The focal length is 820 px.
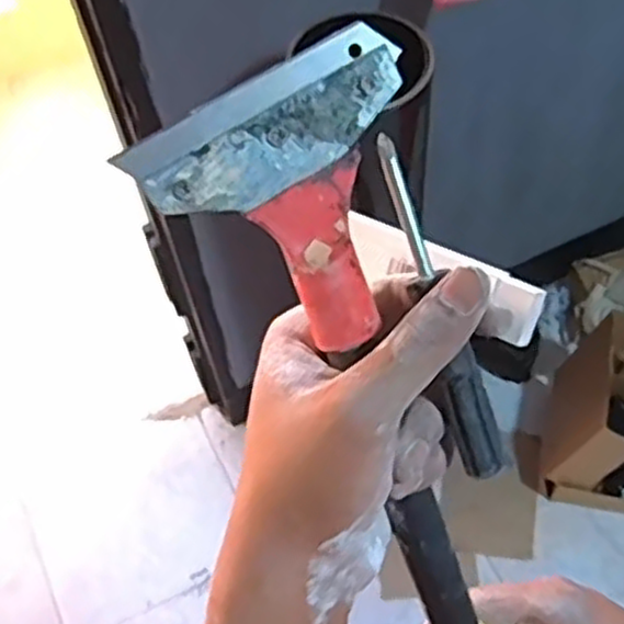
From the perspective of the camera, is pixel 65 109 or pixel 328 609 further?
pixel 65 109

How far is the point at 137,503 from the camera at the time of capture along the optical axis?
5.311ft

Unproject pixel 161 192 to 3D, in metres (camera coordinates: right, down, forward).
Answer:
(-0.051, -0.041, 0.294)

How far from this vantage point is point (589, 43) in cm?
149.1

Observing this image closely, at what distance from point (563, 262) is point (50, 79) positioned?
4.946 feet

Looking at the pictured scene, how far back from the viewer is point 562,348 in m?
1.824

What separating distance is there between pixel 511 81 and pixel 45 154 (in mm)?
1385

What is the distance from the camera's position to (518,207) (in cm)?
172.2

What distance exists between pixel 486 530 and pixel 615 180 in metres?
0.793

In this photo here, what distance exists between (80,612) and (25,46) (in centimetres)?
156.7

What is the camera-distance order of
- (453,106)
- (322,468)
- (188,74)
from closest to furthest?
1. (322,468)
2. (188,74)
3. (453,106)

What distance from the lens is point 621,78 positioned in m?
1.556

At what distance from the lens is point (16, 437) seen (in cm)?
183.5

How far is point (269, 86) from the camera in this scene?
0.298 meters

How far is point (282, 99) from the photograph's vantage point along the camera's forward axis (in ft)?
0.973

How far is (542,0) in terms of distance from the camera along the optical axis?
1421 millimetres

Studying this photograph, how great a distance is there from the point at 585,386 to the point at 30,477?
116.5cm

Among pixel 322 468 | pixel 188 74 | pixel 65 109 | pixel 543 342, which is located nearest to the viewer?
pixel 322 468

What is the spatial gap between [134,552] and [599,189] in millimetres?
1209

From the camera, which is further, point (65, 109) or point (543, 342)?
point (65, 109)

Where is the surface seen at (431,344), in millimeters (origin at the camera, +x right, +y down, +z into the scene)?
(41, 11, 283)

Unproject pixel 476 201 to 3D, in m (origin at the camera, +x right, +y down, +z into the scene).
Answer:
(0.335, -0.224, 1.679)

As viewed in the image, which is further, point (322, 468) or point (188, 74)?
point (188, 74)
